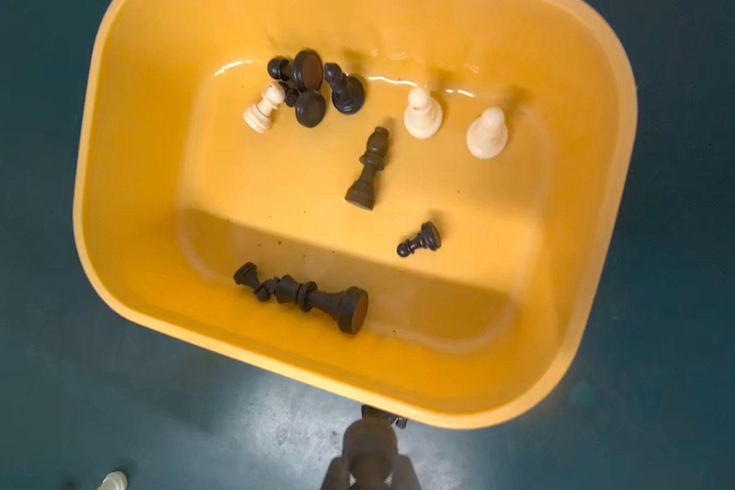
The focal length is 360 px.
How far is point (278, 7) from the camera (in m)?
0.179
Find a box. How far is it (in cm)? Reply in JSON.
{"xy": [127, 182], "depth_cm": 20.3}
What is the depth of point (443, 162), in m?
0.208
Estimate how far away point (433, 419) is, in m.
0.148
